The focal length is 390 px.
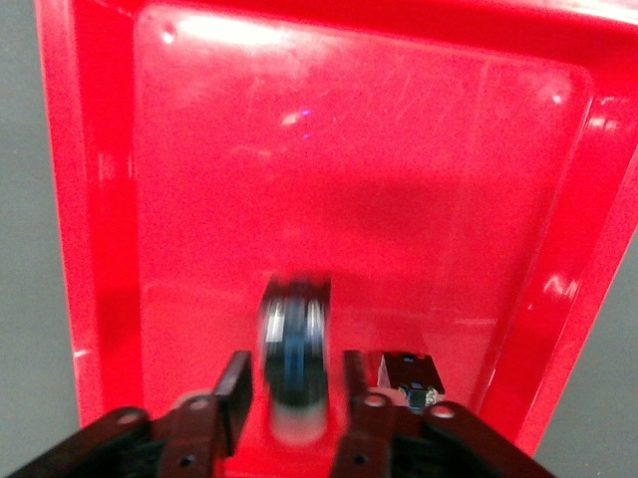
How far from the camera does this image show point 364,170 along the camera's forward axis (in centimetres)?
19.5

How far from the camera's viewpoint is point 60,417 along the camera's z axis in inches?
9.87

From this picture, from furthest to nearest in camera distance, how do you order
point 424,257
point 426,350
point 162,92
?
1. point 426,350
2. point 424,257
3. point 162,92

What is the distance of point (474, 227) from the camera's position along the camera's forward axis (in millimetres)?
206

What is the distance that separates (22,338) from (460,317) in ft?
0.854

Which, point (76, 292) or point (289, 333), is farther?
point (76, 292)

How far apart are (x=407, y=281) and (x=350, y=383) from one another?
97 millimetres

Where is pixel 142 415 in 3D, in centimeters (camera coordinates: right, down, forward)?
(-5.2, 5.0, 11.1)

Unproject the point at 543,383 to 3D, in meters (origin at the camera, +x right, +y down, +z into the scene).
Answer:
(0.121, 0.077, 0.209)

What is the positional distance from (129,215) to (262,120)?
85 mm

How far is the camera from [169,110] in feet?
0.607

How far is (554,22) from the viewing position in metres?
0.158

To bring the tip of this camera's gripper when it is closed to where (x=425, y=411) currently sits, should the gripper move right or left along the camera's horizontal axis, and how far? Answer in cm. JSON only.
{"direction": "right", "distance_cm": 4.0}

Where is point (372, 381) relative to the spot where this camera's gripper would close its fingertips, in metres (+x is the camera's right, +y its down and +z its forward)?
(0.041, 0.024, 0.075)

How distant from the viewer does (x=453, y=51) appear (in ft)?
0.577

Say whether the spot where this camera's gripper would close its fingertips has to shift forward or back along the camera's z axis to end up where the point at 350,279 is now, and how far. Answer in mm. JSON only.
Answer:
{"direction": "forward", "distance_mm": 52}

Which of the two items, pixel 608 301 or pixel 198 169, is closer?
pixel 198 169

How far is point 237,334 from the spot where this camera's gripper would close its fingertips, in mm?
76

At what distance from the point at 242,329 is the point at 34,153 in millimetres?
141

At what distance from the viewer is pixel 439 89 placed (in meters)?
0.182

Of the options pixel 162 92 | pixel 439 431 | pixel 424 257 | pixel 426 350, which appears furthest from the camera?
pixel 426 350

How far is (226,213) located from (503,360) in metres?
0.185

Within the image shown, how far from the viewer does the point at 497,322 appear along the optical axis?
0.744ft

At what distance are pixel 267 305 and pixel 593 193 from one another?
16.4 cm

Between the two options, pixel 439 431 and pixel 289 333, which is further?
pixel 289 333

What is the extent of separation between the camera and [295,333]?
16.0cm

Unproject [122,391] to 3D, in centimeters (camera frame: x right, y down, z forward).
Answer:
(-11.9, 8.9, 22.9)
